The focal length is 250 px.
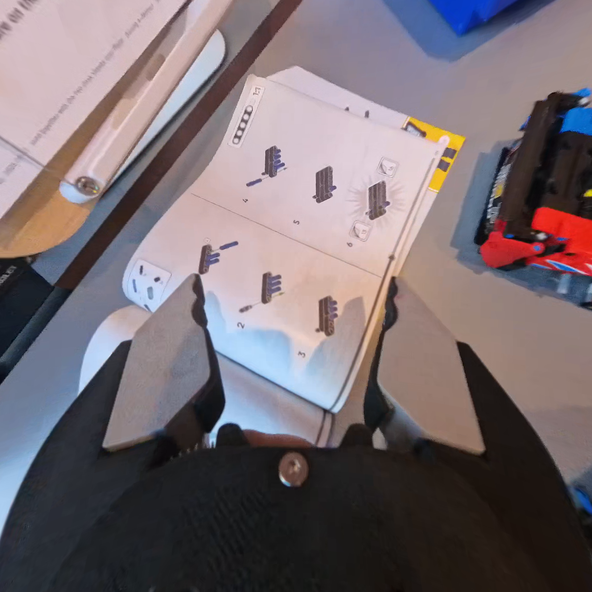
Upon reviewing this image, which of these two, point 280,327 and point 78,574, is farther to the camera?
point 280,327

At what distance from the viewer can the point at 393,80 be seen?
9.11 inches

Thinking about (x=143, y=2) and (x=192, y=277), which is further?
(x=143, y=2)

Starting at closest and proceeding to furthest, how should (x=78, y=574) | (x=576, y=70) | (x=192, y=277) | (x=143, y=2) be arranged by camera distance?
(x=78, y=574) < (x=192, y=277) < (x=143, y=2) < (x=576, y=70)

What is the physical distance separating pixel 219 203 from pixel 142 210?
0.085 m

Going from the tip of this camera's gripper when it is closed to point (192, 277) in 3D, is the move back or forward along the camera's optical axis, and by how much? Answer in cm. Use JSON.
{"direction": "back", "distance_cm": 3.1}

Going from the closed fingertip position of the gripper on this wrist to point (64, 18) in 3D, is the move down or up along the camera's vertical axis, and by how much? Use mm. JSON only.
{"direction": "up", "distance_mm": 139}

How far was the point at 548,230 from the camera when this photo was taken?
0.534ft

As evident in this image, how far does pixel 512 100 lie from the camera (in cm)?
21.9

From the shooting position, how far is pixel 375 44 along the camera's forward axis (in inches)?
9.30

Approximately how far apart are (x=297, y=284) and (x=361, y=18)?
0.269 m

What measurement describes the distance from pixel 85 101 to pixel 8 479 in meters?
0.330

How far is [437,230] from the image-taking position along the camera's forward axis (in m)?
0.215

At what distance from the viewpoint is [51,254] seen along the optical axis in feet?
0.806

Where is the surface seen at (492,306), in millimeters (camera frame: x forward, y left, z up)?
(206, -163, -9)

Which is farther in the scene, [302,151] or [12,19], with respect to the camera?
[302,151]

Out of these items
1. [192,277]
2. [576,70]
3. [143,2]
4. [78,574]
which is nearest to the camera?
[78,574]

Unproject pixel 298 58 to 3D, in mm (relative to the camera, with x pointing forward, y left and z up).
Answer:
(242, -2, 231)

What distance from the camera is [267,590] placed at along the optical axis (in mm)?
37

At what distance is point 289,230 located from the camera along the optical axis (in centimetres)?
21.8

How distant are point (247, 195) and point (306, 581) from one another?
236mm

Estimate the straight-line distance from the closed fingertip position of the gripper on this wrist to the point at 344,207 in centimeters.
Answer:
10.5

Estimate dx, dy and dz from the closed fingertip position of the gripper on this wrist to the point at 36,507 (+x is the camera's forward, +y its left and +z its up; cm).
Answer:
(-10.5, 5.0, -5.6)

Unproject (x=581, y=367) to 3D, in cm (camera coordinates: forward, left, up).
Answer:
(19.6, -22.5, -5.6)

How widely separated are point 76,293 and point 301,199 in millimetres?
233

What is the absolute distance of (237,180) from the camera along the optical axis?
230mm

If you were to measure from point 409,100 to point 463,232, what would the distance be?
132 mm
